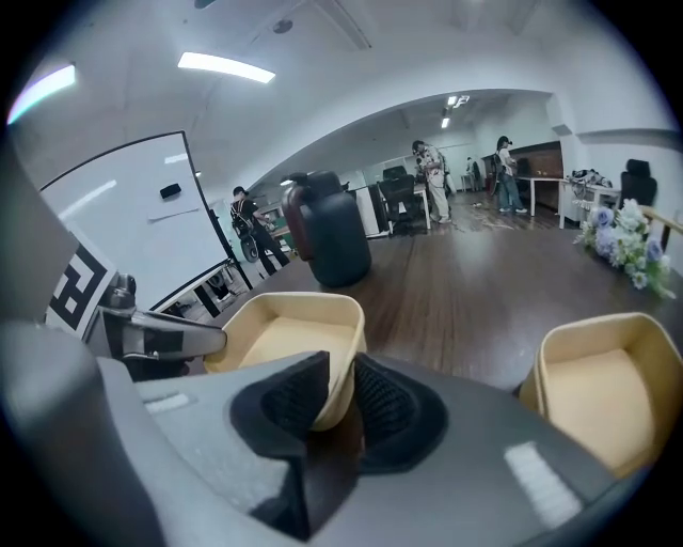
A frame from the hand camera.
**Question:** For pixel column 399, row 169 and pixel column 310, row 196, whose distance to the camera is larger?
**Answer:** Pixel column 399, row 169

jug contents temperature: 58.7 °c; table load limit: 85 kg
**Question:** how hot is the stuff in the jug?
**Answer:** 58.7 °c

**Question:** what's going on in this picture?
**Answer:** a fisheye view from a gripper shows a dark wooden table with two tan square containers, a dark jug and some flowers, with a whiteboard and a few people in the office-like room behind.

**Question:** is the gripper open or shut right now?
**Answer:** slightly open, around a container's edge

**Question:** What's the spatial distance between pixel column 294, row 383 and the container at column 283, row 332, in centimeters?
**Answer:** 10.9 cm

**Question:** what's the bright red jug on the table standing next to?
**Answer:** the jug isn't bright red, it's a dark grey-blue colour, and it's standing near one of the tan containers.

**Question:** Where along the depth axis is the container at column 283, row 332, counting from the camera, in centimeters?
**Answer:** 17.2 cm

